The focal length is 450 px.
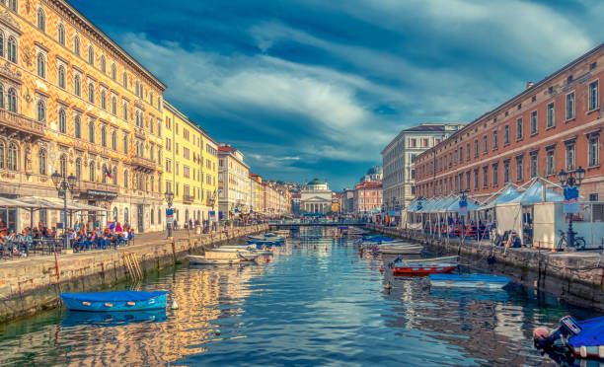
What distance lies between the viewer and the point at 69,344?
619 inches

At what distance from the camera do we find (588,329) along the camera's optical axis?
14.2 meters

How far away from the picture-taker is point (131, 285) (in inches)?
1120

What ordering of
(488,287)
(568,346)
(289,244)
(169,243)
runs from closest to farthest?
(568,346) < (488,287) < (169,243) < (289,244)

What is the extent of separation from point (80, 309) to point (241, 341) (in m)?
8.55

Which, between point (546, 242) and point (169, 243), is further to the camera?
point (169, 243)

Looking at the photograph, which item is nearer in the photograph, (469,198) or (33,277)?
(33,277)

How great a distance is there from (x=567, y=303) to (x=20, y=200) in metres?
29.8

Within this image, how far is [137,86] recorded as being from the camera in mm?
57562

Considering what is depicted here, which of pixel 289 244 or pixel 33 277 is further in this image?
pixel 289 244

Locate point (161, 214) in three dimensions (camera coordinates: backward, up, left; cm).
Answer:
(-6481, -443, 2006)

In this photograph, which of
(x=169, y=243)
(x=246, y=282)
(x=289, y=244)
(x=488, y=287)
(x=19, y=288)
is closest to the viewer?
(x=19, y=288)

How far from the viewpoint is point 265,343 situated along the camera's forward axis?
52.3ft

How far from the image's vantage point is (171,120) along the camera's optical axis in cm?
7050

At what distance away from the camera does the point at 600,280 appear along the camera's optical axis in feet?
61.7

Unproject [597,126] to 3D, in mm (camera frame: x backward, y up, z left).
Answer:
(-33531, 4187, -21809)

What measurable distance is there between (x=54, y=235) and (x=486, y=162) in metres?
48.3

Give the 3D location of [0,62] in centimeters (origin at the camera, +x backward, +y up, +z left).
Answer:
(-3144, 836, 2086)

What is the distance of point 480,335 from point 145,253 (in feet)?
82.2

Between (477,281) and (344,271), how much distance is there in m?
12.8

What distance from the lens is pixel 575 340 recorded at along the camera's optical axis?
553 inches

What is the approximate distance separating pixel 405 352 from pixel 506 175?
41.9m

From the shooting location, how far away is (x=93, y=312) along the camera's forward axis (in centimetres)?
2014
